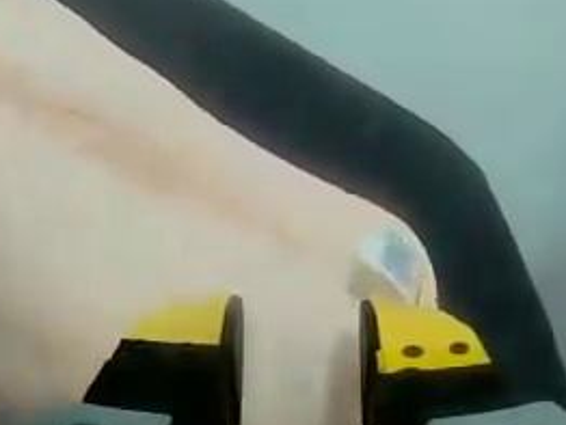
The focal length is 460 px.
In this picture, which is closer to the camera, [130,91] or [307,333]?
[307,333]

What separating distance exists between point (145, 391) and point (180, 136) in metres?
0.12

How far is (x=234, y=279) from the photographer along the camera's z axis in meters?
0.14

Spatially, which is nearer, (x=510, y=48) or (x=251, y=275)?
(x=251, y=275)

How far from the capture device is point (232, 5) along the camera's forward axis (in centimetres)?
54.1

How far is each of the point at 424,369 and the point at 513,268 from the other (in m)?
0.25

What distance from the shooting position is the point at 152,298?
0.12 m

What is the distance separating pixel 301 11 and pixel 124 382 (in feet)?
1.77

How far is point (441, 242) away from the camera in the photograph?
264 mm

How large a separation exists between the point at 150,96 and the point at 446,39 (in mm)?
432

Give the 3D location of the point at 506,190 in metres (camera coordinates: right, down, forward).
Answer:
(0.293, -0.016, 0.553)

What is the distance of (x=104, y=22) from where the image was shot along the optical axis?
25.8cm

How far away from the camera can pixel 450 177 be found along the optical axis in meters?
0.39

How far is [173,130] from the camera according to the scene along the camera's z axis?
0.18m

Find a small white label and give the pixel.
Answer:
[392, 264]

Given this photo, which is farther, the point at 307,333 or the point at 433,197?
the point at 433,197

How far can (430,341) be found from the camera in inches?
3.63

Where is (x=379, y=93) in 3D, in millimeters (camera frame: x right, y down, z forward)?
(119, -145, 540)

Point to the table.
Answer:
(333,124)
